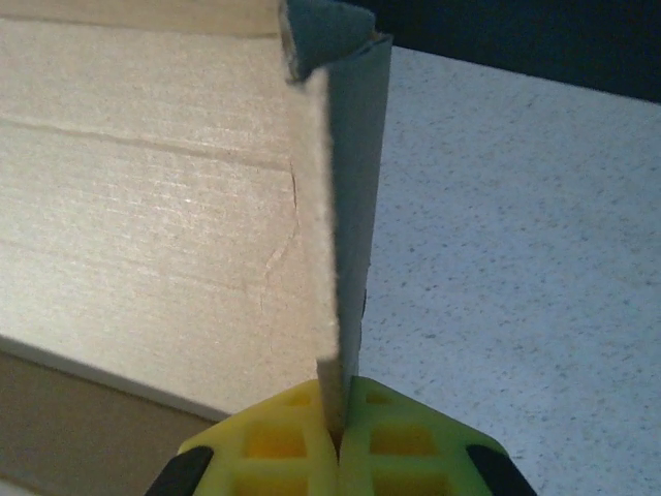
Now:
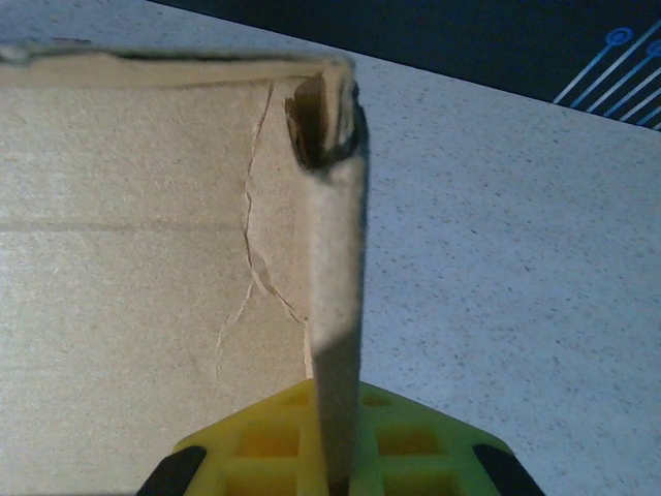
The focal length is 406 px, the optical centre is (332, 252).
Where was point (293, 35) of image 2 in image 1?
[404, 46]
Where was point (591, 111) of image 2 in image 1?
out of view
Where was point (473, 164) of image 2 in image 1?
[586, 170]
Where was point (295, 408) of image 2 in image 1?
on the gripper
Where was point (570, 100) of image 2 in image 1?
out of view
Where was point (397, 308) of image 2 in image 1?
[493, 308]
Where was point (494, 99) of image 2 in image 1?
[613, 106]
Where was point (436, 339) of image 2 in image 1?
[535, 345]
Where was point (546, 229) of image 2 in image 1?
out of view
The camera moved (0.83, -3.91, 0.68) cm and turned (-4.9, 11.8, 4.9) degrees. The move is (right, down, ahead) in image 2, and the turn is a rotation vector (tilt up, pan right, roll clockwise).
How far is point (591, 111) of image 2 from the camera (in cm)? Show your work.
Match in image 1: out of view, so can't triangulate
Estimated depth ≈ 41.7 cm
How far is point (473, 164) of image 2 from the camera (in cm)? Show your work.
Match in image 1: (586, 170)
Lens distortion: small
With the camera's turn undone = (586, 170) rotated by (4.9, -11.8, -4.9) degrees = (477, 126)
Shift in y = 126 - 164 = -38 px
Pixels from centre = 126 - 252 = -126 px
Depth = (focal length × move down - pixels from centre × move ahead) / shift = (406 × (-3.91) - (-126) × 0.68) / (-38) = (-1587.46 - (-85.68)) / (-38) = -1501.78 / (-38) = 39.5 cm
